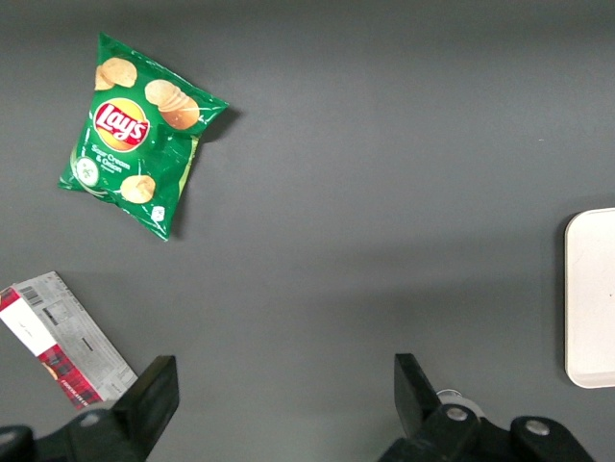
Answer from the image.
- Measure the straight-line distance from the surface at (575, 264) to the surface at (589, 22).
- 12.5 inches
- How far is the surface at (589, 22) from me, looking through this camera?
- 18.8 inches
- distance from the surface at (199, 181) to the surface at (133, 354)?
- 11.4 inches
